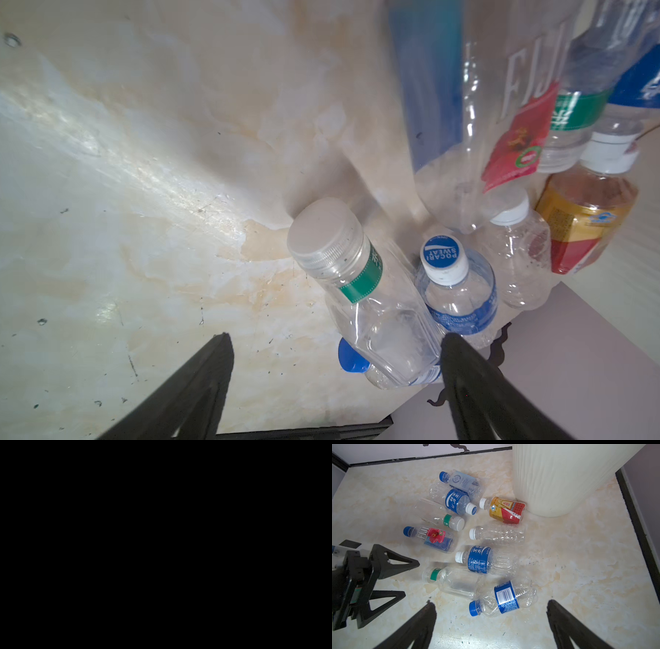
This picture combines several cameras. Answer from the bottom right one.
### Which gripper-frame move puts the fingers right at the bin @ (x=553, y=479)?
12.1 cm right, 8.8 cm up, 18.0 cm forward

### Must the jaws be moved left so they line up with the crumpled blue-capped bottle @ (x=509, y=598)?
nope

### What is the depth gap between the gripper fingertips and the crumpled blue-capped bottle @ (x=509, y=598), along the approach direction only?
10.4 cm

